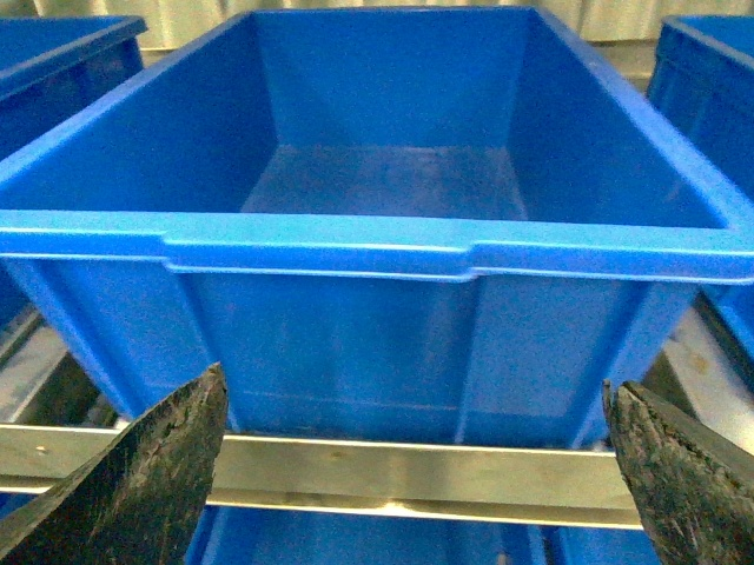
Looking at the shiny metal rail at (x=548, y=487), you'd find the gripper off to the left in this shot.
The vertical direction in the picture that takes the bin at (x=454, y=247) to the shiny metal rail at (x=548, y=487) is down.
Best lateral move for the gripper to clear the bin at (x=454, y=247): left.
